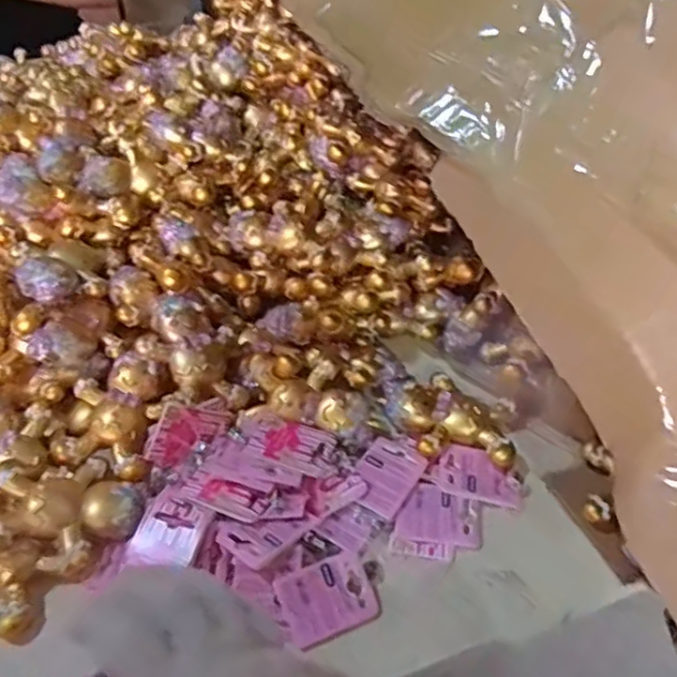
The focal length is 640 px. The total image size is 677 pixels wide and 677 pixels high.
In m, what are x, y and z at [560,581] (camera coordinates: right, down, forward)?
(0.155, 0.170, 0.449)

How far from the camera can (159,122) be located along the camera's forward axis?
2.180ft

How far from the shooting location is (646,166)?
0.32 m

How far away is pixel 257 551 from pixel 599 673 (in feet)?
2.88

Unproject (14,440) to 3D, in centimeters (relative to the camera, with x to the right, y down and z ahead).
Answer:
(-25.7, 8.1, 51.0)

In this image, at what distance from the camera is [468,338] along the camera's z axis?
578 millimetres

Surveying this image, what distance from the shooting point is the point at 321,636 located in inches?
16.86

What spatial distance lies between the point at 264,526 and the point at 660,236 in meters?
0.32

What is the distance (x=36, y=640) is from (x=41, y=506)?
9.6 centimetres

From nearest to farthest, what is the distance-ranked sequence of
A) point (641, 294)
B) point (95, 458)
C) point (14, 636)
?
point (641, 294) → point (14, 636) → point (95, 458)

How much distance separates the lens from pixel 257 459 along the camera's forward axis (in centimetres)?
48.3

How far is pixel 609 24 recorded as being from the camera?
33.8 cm

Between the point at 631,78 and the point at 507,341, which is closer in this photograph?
the point at 631,78

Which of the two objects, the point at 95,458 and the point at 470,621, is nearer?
the point at 470,621

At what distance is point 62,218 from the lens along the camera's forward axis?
23.68 inches

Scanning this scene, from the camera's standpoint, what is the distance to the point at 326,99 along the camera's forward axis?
0.76 meters

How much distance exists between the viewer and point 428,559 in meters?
0.47

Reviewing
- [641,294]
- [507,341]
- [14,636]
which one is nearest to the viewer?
[641,294]

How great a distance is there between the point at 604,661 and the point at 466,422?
0.78 meters

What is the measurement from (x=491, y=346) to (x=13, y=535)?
411mm

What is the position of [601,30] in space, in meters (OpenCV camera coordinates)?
(0.139, -0.163, 0.339)

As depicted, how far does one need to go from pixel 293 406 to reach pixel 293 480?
0.216 feet

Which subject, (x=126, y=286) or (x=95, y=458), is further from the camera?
(x=126, y=286)
